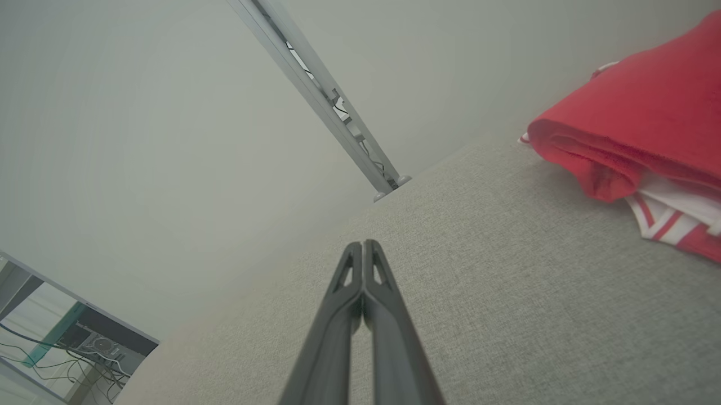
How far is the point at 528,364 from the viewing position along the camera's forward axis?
15.0 cm

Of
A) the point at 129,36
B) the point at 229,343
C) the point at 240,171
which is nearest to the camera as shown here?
the point at 229,343

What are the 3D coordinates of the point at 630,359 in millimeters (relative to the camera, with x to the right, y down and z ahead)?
(132, 76, 128)

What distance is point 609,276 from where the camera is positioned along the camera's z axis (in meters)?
0.159

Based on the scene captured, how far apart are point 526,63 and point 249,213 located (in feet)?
2.422

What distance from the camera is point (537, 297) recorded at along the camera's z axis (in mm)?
173

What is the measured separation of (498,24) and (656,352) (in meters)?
0.611

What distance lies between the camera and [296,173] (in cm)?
69.2

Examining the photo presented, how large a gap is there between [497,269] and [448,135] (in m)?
0.518

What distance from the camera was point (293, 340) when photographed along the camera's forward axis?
0.288 meters

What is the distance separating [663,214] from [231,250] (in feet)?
2.774

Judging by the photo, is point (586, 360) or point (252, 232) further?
point (252, 232)

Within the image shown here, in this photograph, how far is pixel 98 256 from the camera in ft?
2.540

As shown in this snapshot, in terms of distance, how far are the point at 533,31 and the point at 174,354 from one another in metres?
0.928

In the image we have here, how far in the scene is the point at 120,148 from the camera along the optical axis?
634mm

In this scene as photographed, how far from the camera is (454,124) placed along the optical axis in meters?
0.651

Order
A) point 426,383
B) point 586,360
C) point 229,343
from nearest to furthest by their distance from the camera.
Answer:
1. point 426,383
2. point 586,360
3. point 229,343

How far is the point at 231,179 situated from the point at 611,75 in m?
0.705

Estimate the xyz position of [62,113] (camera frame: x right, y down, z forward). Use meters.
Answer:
(-0.641, -0.193, 0.572)

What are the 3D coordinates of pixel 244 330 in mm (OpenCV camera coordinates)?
(-152, 171, 369)

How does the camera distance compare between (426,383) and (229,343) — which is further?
(229,343)

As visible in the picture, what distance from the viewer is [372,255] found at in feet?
0.311
